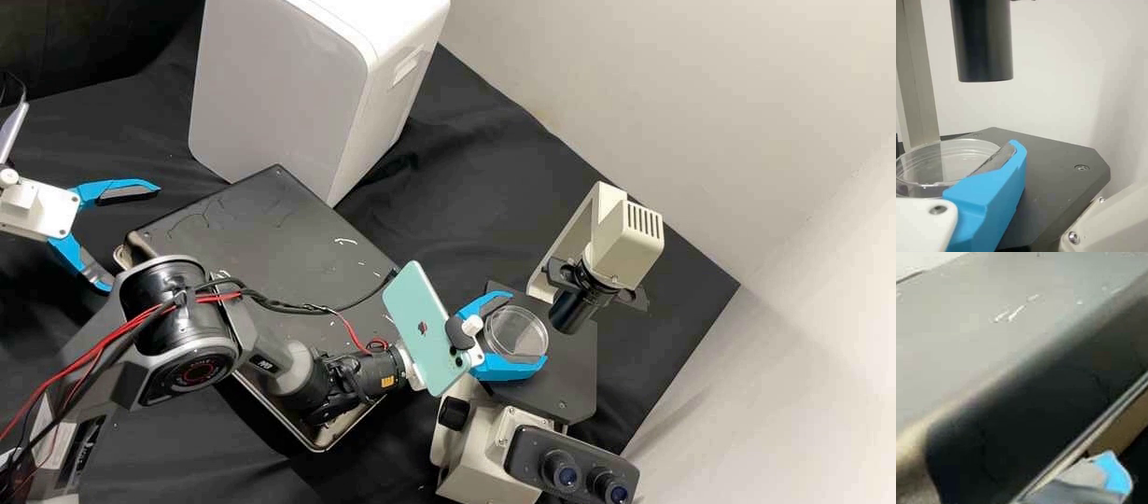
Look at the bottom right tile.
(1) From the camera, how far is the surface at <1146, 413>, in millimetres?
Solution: Somewhere near 338 millimetres.
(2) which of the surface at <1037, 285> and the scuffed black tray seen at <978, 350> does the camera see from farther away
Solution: The farther one is the surface at <1037, 285>.
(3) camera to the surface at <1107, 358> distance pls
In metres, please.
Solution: Its depth is about 0.234 metres.
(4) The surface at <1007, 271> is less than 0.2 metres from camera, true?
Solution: No.
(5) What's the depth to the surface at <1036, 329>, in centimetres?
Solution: The camera is 23.2 centimetres from the surface at <1036, 329>.
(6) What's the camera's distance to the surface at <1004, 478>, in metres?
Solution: Somewhere near 0.188 metres.
